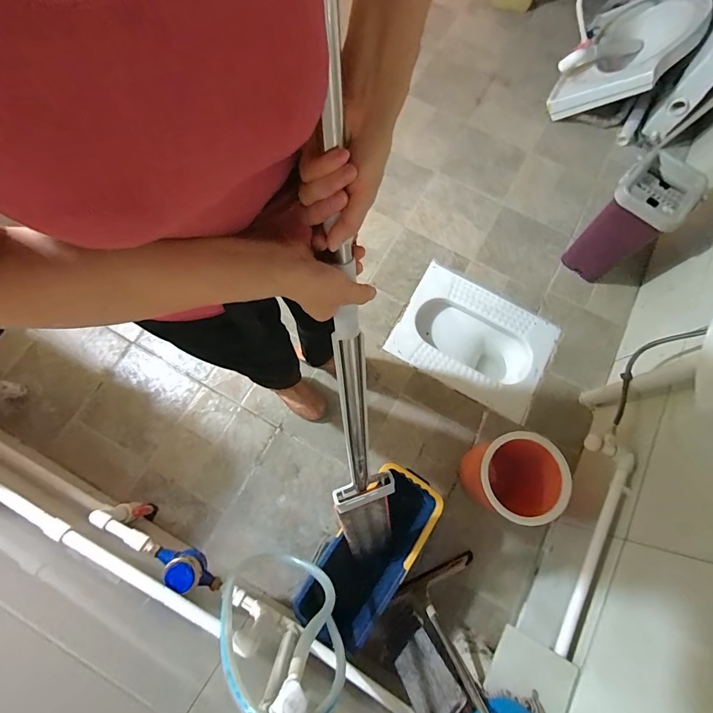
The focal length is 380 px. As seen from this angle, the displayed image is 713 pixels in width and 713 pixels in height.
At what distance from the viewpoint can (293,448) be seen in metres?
1.184

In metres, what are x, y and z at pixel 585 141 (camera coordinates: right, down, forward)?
(0.932, -0.875, 1.541)

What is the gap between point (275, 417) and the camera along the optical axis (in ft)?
3.962

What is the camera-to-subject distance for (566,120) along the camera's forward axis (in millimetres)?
1567

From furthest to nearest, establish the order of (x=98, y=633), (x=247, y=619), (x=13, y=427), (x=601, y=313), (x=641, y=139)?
(x=641, y=139) > (x=601, y=313) > (x=13, y=427) > (x=247, y=619) > (x=98, y=633)

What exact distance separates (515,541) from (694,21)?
1.879m

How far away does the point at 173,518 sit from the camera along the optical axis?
3.598ft

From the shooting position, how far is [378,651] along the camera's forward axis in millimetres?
1046

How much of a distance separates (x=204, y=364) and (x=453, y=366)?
0.822 metres

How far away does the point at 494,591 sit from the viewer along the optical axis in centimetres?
107.6

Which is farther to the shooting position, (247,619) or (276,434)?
(276,434)

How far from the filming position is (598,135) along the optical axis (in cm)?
152.4

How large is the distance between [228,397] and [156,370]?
257mm

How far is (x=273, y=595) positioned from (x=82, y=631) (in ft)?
1.644

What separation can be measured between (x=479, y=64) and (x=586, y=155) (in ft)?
1.880

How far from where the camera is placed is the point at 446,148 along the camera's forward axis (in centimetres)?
155.7

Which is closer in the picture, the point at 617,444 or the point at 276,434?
the point at 617,444

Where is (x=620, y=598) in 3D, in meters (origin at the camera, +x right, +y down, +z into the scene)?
(0.565, 0.518, 0.812)

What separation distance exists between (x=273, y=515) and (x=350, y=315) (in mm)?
874

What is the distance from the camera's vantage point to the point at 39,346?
1227 mm

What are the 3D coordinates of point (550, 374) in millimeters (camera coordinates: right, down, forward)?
(646, 59, 1262)

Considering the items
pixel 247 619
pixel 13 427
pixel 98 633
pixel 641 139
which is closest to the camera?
pixel 98 633

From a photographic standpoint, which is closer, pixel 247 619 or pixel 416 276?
pixel 247 619
